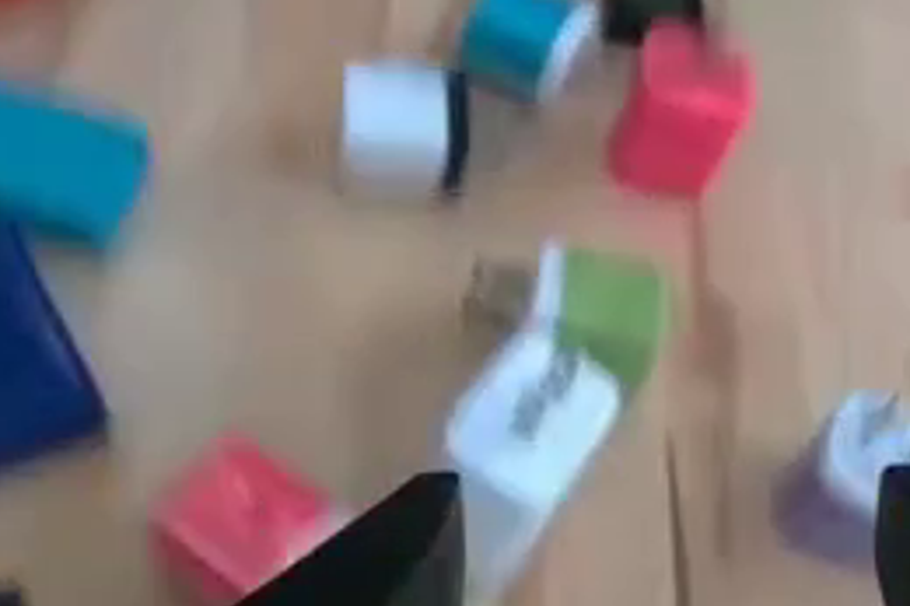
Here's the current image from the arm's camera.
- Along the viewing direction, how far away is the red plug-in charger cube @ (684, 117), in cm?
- 32.9 cm
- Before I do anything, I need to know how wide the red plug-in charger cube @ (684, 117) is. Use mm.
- 33 mm
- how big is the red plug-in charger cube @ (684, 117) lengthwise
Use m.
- 0.049 m
